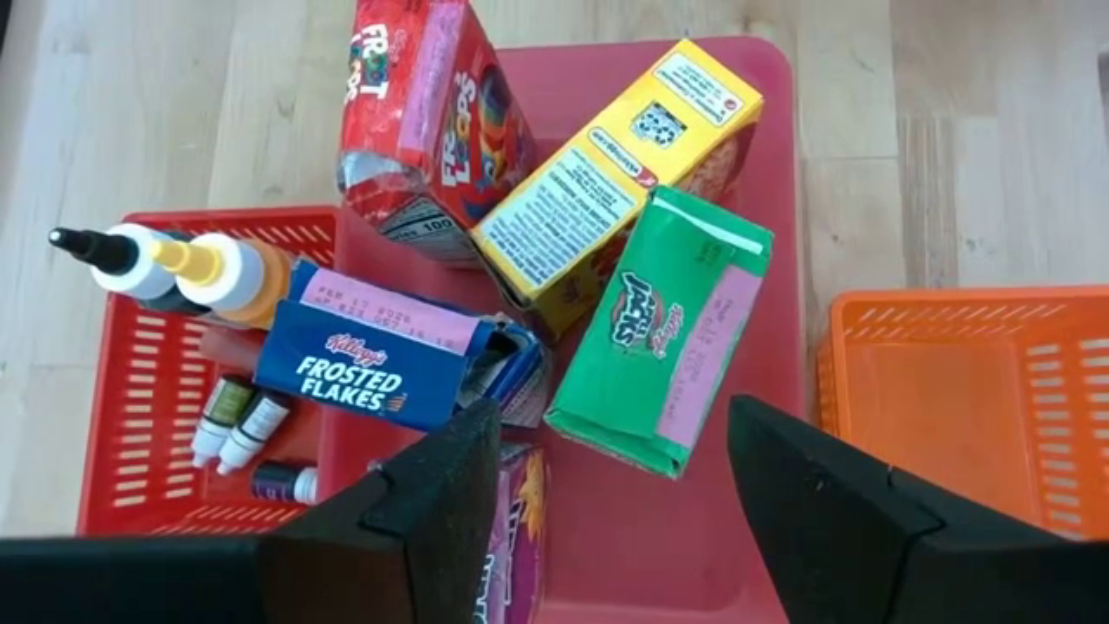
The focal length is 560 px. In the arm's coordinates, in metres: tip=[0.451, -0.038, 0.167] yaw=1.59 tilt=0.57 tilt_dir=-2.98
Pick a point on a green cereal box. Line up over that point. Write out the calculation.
Green cereal box: at (636, 390)
Where the gripper would land: (612, 422)
Error right in the picture: about 0.006 m
Error up in the picture: about 0.009 m
Picture right, in the arm's axes = (cos(yaw), sin(yaw)) = (cos(1.59), sin(1.59)) = (-0.019, 1.000)
Picture up, in the arm's axes = (-sin(yaw), cos(yaw)) = (-1.000, -0.019)
Move = error right * picture right + error up * picture up = 0.006 * (-0.019, 1.000) + 0.009 * (-1.000, -0.019) = (-0.009, 0.006) m
New position = tip + move = (0.451, -0.038) + (-0.009, 0.006) = (0.442, -0.032) m
Distance to move = sqrt((-0.009)^2 + 0.006^2) = 0.011 m
Lined up to begin with (within 0.02 m)? 0.011 < 0.02, so yes
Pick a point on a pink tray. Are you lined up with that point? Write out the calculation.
Pink tray: at (652, 553)
Where the gripper would land: (612, 422)
Error right in the picture: about 0.016 m
Error up in the picture: about -0.056 m
Picture right, in the arm's axes = (cos(yaw), sin(yaw)) = (cos(1.59), sin(1.59)) = (-0.019, 1.000)
Picture up, in the arm's axes = (-sin(yaw), cos(yaw)) = (-1.000, -0.019)
Move = error right * picture right + error up * picture up = 0.016 * (-0.019, 1.000) + (-0.056) * (-1.000, -0.019) = (0.056, 0.017) m
New position = tip + move = (0.451, -0.038) + (0.056, 0.017) = (0.507, -0.021) m
Distance to move = sqrt(0.056^2 + 0.017^2) = 0.059 m
Lined up (within 0.02 m)? 0.059 >= 0.02, so no
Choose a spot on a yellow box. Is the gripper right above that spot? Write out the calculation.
Yellow box: at (661, 139)
Where the gripper would land: (612, 422)
Error right in the picture: about 0.020 m
Error up in the picture: about 0.107 m
Picture right, in the arm's axes = (cos(yaw), sin(yaw)) = (cos(1.59), sin(1.59)) = (-0.019, 1.000)
Picture up, in the arm's axes = (-sin(yaw), cos(yaw)) = (-1.000, -0.019)
Move = error right * picture right + error up * picture up = 0.020 * (-0.019, 1.000) + 0.107 * (-1.000, -0.019) = (-0.107, 0.018) m
New position = tip + move = (0.451, -0.038) + (-0.107, 0.018) = (0.344, -0.020) m
Distance to move = sqrt((-0.107)^2 + 0.018^2) = 0.109 m
Lined up (within 0.02 m)? 0.109 >= 0.02, so no
